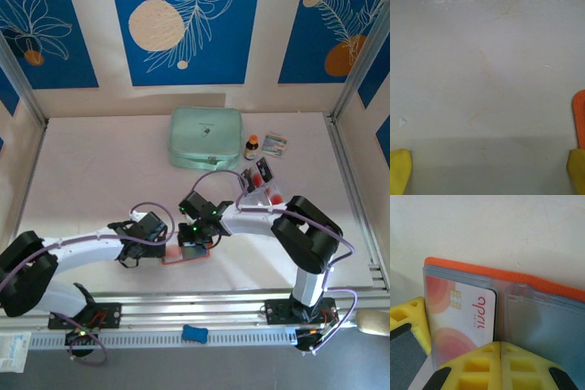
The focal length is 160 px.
Q: Estimate the sideways and vertical offset of the wallet near (563, 290) from the gripper's line of sight. (Unit: mm) Number only. Use signs: + is right and down.
A: 28, -42
Q: Can you tell how far the wallet near (563, 290) is from the camera (mm)? Number only.
A: 70
